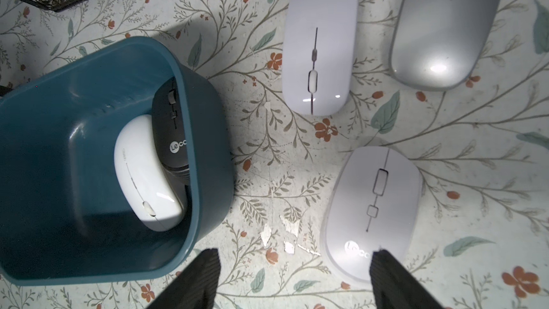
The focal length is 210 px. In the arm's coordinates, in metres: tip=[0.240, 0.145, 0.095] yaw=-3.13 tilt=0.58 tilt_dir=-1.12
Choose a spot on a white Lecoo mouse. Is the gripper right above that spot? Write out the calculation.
White Lecoo mouse: at (371, 209)
Where the gripper would land: (323, 217)
Gap right in the image ≈ 0.033 m
Gap up in the image ≈ 0.008 m
Image right, in the arm's axes = (cos(yaw), sin(yaw)) = (cos(-3.13), sin(-3.13)) = (-1.000, -0.012)
Image up, in the arm's axes = (-sin(yaw), cos(yaw)) = (0.012, -1.000)
Move = gap right × image right + gap up × image up = 0.033 × (-1.000, -0.012) + 0.008 × (0.012, -1.000) = (-0.033, -0.008) m
Goal = tip + move = (0.240, 0.145) + (-0.033, -0.008) = (0.207, 0.137) m
Distance to move = √((-0.033)² + (-0.008)²) = 0.034 m
Lined up (within 0.02 m)? 0.034 ≥ 0.02, so no
